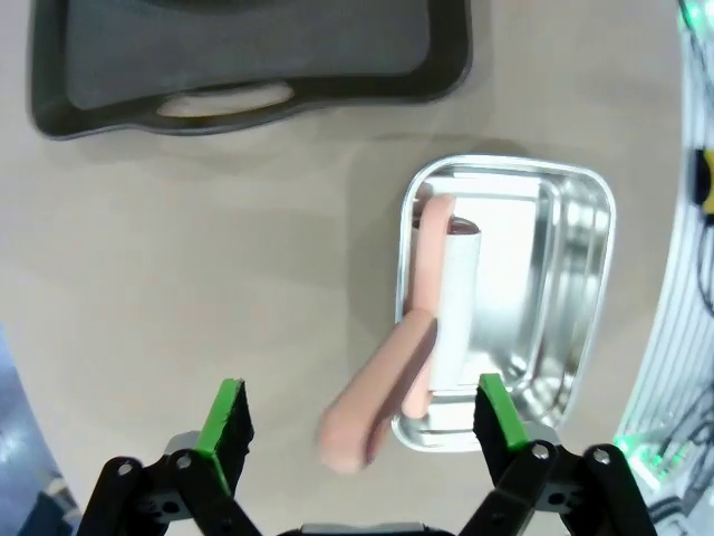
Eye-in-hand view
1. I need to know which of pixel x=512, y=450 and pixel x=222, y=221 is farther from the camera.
pixel x=222, y=221
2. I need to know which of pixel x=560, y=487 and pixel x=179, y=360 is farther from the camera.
pixel x=179, y=360
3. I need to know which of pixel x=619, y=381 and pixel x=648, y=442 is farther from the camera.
pixel x=648, y=442
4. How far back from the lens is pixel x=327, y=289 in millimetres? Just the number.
271
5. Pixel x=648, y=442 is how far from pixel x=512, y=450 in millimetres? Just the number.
643
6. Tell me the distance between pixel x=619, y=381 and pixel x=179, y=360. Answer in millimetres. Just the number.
378
